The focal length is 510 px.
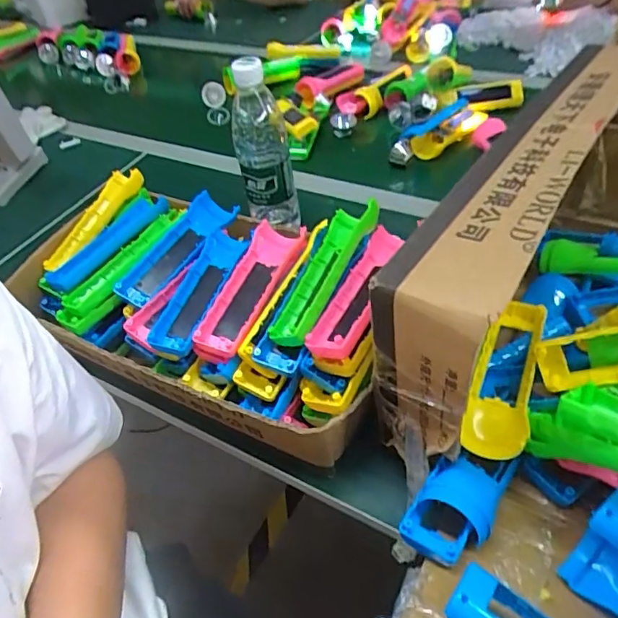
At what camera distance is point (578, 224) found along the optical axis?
59.0cm

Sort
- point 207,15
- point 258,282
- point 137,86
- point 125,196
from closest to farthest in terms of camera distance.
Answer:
point 258,282, point 125,196, point 137,86, point 207,15

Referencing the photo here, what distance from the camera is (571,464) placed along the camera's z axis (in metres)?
0.382

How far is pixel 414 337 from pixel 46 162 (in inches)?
33.39

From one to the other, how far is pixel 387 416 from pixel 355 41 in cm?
103.6

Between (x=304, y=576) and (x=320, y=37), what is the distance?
1.332 m

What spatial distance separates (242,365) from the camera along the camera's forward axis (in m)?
0.458

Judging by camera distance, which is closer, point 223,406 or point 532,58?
point 223,406

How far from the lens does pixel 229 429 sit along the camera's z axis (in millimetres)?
482

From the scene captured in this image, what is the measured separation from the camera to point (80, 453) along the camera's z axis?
38.0 centimetres

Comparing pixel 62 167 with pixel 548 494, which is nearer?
pixel 548 494

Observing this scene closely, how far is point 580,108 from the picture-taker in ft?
1.398

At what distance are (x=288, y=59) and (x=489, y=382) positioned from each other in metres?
0.957

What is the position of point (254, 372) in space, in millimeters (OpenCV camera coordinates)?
(-50, 58, 463)

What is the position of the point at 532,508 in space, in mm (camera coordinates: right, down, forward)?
(169, 151, 384)

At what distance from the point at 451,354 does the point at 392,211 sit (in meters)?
0.446

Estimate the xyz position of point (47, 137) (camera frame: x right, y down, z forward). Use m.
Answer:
(-0.513, -0.336, 0.999)

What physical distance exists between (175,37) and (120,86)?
37.2cm

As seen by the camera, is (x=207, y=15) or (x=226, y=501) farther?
(x=207, y=15)

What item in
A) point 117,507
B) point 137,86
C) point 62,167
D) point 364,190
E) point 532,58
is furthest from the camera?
point 137,86

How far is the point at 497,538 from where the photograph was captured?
36.3 cm

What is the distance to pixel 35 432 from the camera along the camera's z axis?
0.315 meters

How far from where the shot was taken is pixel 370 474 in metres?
0.455
